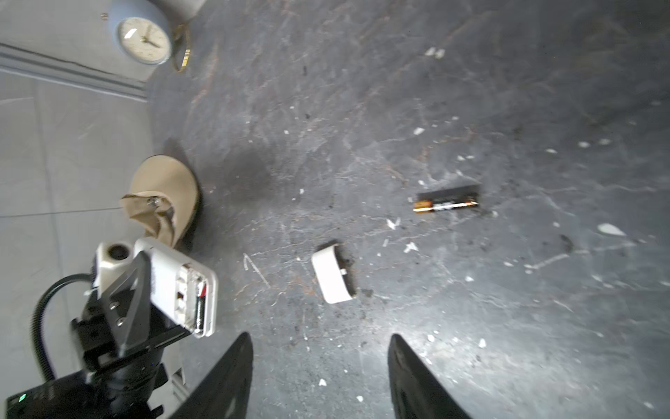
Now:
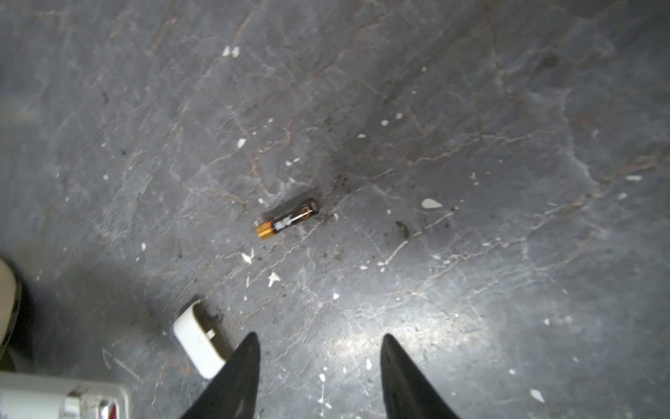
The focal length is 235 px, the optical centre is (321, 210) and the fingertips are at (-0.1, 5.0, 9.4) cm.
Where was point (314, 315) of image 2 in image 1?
[440, 287]
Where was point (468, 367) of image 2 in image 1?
[594, 383]
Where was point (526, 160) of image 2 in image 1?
out of view
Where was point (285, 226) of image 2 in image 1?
[444, 209]
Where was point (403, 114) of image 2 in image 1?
[610, 140]
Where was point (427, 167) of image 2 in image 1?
[620, 195]
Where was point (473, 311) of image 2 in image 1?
[622, 337]
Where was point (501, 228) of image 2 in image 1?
out of view
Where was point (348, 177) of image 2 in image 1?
[521, 183]
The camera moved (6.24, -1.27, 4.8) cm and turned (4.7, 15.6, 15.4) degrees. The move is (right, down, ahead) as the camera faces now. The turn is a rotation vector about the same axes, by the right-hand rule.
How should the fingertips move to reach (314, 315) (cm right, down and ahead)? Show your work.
Match in image 1: (440, 287)
Lens distortion: small
Corrected for the turn = (440, 287) rotated by (-4.7, -15.6, -15.4) degrees = (387, 276)
Parallax in x = 387 - 314 = 73 px
Pixels from centre = 387 - 321 = 66 px
Depth = (focal length * move right - pixels from centre * move ahead) / parallax = (235 * 6.24 - 66 * 4.8) / 73 = (1466.4 - 316.8) / 73 = 1149.6 / 73 = 15.7 cm
Right of the camera ~ -0.5 cm
Down from the camera ~ 6.6 cm
From the fingertips = (right, down, depth) - fingertips = (-0.5, 6.6, 15.7) - (-0.1, 5.0, 9.4) = (-0.4, 1.6, 6.3) cm
If I closed now, would that point be between the fingertips? no
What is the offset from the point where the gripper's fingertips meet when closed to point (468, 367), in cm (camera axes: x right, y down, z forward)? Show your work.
Match in image 1: (594, 383)
Lens distortion: small
Corrected for the turn = (594, 383) rotated by (-4.7, -15.6, -15.4) degrees = (514, 310)
Parallax in y = 310 - 367 = -57 px
Pixels from centre = 310 - 210 = 100 px
Depth = (focal length * move down - pixels from centre * move ahead) / parallax = (235 * (-1.27) - 100 * 4.8) / (-57) = (-298.45 - 480) / (-57) = -778.45 / (-57) = 13.7 cm
Right of the camera ~ 8.7 cm
Down from the camera ~ 8.7 cm
From the fingertips = (right, down, depth) - fingertips = (8.7, 8.7, 13.7) - (-0.1, 5.0, 9.4) = (8.8, 3.7, 4.3) cm
If I closed now, would that point be between the fingertips? no
